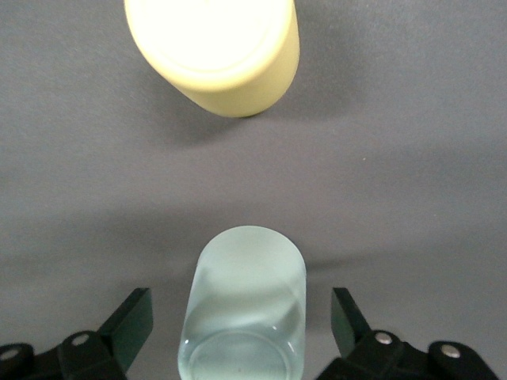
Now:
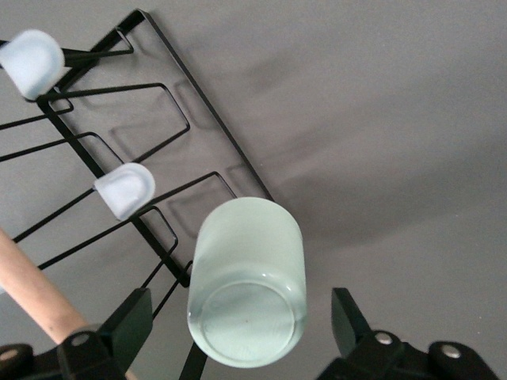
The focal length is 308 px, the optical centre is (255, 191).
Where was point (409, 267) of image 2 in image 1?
out of view
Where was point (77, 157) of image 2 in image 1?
out of view
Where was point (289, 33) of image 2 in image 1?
out of view
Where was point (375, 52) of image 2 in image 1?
[37, 210]
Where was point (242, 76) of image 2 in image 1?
out of view
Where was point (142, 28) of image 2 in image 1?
out of view
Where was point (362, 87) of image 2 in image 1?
[21, 241]
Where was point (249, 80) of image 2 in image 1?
out of view
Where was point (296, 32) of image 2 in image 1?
out of view
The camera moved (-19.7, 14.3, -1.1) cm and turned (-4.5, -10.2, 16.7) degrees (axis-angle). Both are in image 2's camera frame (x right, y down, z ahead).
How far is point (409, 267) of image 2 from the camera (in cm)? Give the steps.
Same point in image 1: out of view, so can't triangulate
Depth by eye ≈ 30.0 cm
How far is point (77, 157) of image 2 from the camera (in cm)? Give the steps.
Same point in image 1: out of view, so can't triangulate
Depth by eye ≈ 29.8 cm
